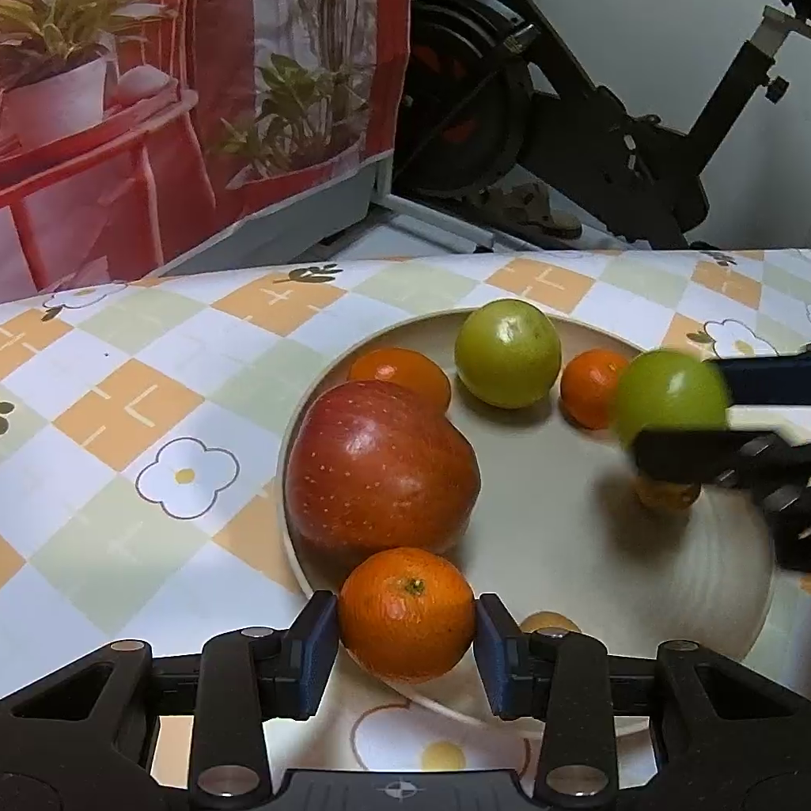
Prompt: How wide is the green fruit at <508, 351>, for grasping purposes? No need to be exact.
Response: 46 millimetres

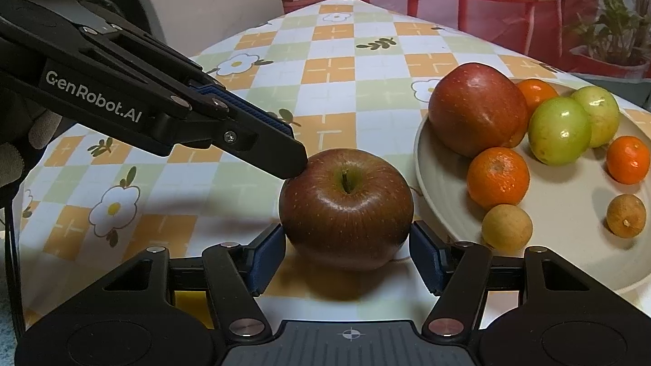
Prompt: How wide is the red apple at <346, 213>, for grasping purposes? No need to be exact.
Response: 55 millimetres

